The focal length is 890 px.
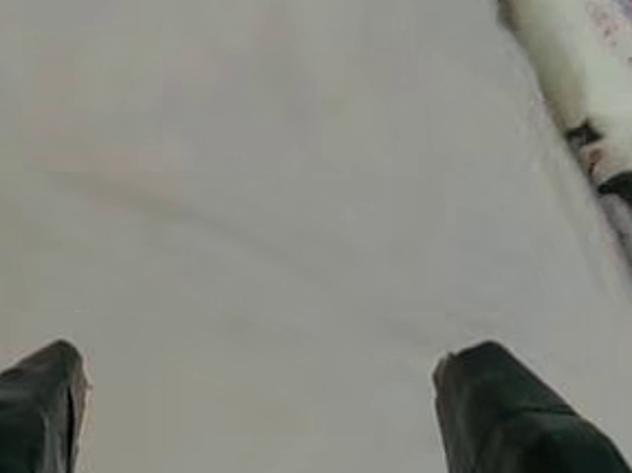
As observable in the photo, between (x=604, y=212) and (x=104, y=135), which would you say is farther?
(x=604, y=212)

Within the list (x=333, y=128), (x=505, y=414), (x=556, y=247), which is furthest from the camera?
(x=556, y=247)

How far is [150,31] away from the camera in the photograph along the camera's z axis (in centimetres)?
37.6

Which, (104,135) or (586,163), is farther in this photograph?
(586,163)

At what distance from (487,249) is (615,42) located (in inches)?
15.15

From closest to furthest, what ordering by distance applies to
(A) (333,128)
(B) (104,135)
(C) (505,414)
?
1. (C) (505,414)
2. (B) (104,135)
3. (A) (333,128)

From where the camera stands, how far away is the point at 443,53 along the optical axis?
2.070 feet

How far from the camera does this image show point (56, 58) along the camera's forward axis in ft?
1.043

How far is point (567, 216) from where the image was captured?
62.9 centimetres

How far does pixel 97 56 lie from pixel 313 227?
0.118 meters

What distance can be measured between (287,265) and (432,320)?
0.096 meters

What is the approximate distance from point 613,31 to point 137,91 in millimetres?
599

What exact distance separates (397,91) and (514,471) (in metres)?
0.465

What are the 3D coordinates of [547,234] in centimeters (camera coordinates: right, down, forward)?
(14.0, -0.1, 58.7)

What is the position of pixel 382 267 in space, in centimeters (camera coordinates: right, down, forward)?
(2.9, 1.4, 41.7)

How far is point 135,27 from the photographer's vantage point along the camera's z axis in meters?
0.369

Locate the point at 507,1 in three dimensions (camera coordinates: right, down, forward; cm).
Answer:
(15.6, -19.6, 79.2)

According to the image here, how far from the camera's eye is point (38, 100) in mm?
299

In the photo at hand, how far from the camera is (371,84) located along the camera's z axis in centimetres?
51.6

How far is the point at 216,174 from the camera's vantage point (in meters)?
0.356

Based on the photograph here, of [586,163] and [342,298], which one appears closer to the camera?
[342,298]

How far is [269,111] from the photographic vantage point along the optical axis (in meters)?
0.416

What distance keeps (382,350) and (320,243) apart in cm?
5.2
